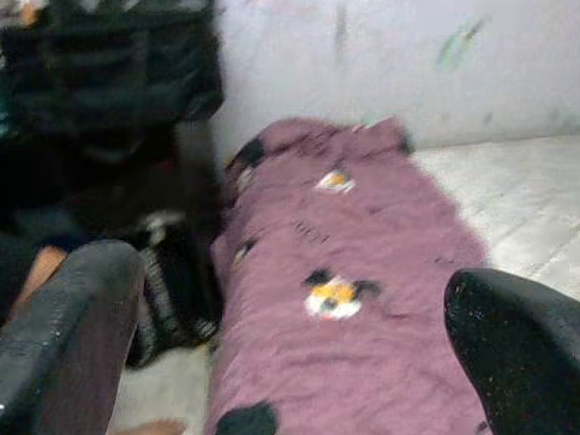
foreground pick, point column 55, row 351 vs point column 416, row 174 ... Point column 55, row 351.
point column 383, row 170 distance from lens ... 1188 millimeters.
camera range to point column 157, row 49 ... 937 millimeters.
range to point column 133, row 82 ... 946 millimeters.
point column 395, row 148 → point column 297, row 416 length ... 882 millimeters.
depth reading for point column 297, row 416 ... 550 millimeters.
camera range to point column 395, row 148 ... 1287 millimeters.
